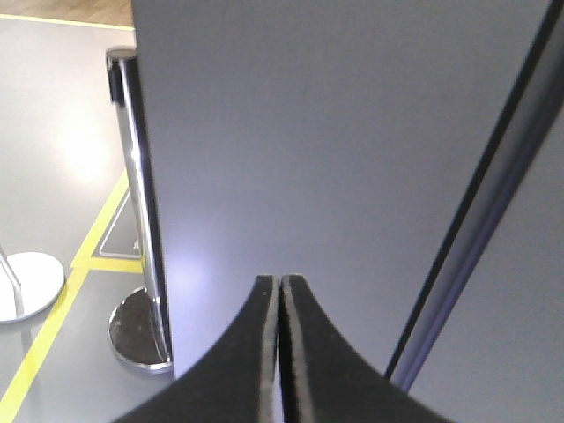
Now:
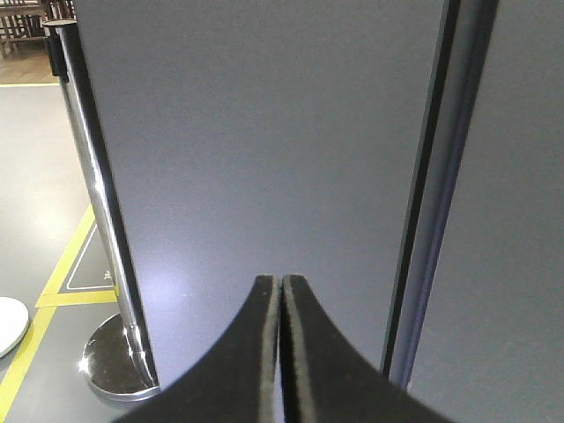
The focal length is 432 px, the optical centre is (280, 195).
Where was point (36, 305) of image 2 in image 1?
[71, 265]
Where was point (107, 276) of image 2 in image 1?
[137, 246]
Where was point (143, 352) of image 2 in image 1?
[162, 328]
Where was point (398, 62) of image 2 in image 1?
[423, 195]
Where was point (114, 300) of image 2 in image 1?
[140, 271]
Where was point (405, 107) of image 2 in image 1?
[423, 227]
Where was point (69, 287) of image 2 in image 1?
[101, 252]
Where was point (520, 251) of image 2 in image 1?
[508, 343]
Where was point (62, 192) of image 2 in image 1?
[100, 151]
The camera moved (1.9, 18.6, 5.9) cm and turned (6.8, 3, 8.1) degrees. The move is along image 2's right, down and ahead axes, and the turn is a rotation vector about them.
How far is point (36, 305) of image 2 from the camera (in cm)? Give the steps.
Match in image 1: (71, 265)
Lens distortion: small
Corrected for the turn = (71, 265) rotated by (-6.8, -3, -8.1) degrees = (52, 354)
Parallax in y = 354 − 305 = 49 px
Pixels from centre = 354 − 195 = 159 px
Depth = (focal length × move down − pixels from centre × move ahead) / parallax = (432 × 18.6 − 159 × 5.9) / 49 = (8035.2 − 938.1) / 49 = 7097.1 / 49 = 144.8 cm
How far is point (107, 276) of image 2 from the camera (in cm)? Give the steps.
Match in image 1: (137, 246)
Lens distortion: small
Corrected for the turn = (137, 246) rotated by (-6.8, -3, -8.1) degrees = (120, 323)
Parallax in y = 323 − 276 = 47 px
Pixels from centre = 323 − 195 = 128 px
Depth = (focal length × move down − pixels from centre × move ahead) / parallax = (432 × 18.6 − 128 × 5.9) / 47 = (8035.2 − 755.2) / 47 = 7280 / 47 = 154.9 cm
